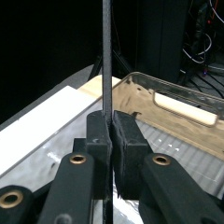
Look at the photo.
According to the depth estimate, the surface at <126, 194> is 0.077 meters from the camera.
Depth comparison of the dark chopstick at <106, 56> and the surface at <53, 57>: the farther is the surface at <53, 57>.
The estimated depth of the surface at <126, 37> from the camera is 1.282 meters.
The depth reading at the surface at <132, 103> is 0.326 meters.
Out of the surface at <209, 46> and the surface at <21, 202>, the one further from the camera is the surface at <209, 46>.
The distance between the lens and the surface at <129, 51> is 1.346 meters.
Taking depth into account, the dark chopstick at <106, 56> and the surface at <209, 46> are 1.476 meters apart.
